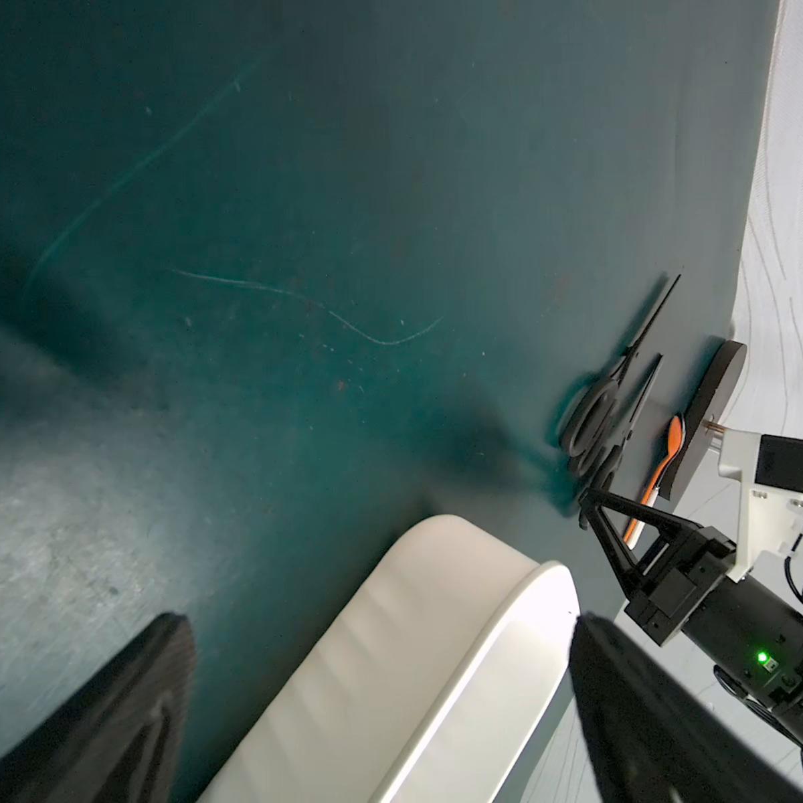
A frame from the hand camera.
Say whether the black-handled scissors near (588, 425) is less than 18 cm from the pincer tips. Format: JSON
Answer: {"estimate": false}
